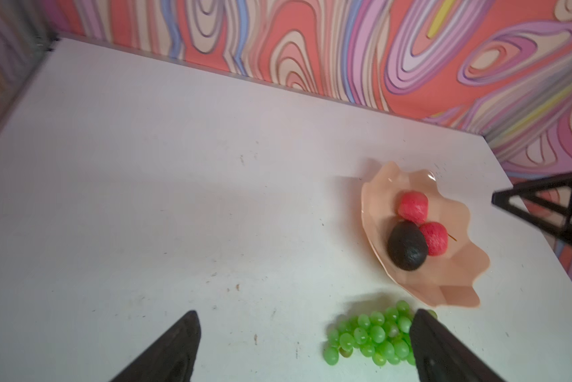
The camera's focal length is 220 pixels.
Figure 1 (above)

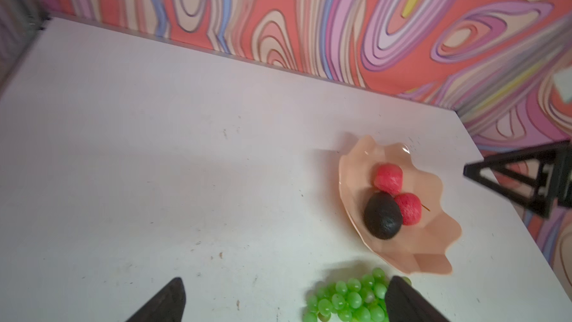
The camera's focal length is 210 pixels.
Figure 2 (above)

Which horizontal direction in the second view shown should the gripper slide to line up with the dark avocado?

right

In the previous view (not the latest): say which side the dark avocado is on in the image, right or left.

right

